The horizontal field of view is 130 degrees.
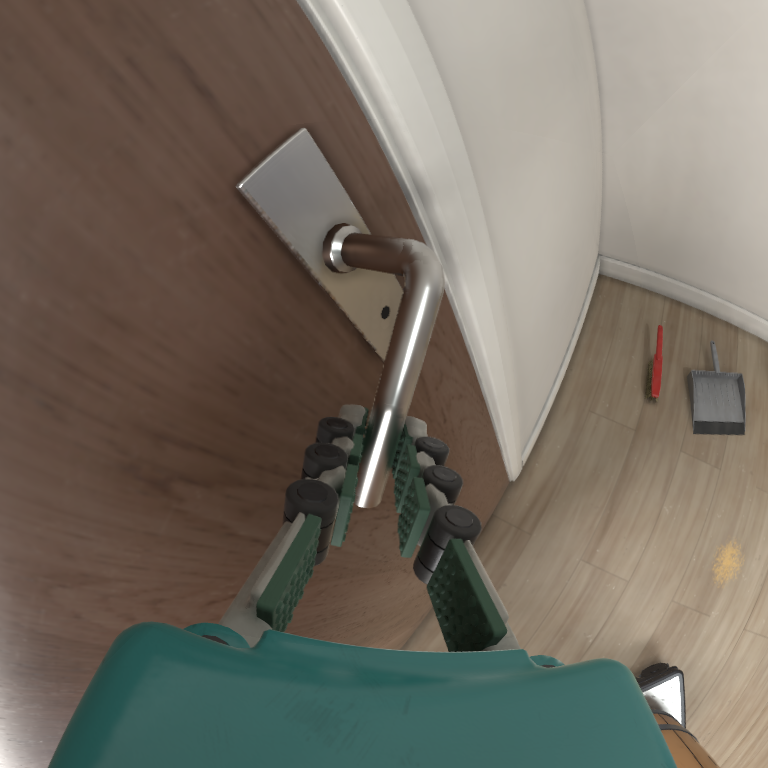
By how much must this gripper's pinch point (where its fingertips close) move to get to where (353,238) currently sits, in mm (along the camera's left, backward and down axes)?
(12, 5, -95)

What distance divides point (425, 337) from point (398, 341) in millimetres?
11

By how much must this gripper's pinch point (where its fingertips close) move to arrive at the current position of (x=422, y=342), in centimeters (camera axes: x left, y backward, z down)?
(-1.7, 1.8, -4.5)

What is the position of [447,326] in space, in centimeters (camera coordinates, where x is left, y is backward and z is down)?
(-5.4, -28.1, -4.9)

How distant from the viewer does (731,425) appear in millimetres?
710

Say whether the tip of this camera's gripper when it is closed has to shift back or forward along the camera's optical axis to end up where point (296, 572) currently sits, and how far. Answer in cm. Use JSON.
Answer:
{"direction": "back", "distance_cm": 8.3}

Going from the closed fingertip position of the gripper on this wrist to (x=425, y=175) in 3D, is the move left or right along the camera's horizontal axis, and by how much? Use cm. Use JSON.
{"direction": "right", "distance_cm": 2.6}

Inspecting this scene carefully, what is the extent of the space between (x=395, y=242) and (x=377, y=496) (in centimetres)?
11.5

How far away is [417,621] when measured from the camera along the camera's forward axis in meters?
0.823

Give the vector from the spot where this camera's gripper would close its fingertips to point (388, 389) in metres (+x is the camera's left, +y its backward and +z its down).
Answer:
(-0.004, 0.015, -0.027)

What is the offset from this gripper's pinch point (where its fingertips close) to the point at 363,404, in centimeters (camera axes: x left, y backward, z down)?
(1.2, -7.9, -1.5)

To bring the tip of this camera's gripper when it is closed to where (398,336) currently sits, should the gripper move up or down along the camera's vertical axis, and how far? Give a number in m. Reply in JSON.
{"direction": "up", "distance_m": 0.047}

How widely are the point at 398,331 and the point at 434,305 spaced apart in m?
0.017

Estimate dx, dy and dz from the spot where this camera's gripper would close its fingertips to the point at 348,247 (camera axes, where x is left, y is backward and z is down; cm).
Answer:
(1.4, 0.4, -9.0)

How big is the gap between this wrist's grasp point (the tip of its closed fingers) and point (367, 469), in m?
0.011

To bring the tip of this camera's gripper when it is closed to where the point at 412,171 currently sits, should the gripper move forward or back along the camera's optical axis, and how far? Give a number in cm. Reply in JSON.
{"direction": "forward", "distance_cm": 2.4}

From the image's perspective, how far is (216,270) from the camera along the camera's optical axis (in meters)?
0.116

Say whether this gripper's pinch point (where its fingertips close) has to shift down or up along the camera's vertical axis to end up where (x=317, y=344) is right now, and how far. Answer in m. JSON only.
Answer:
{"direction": "up", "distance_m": 0.050}

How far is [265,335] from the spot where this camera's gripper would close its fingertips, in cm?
7.3

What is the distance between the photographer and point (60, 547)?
0.086 meters
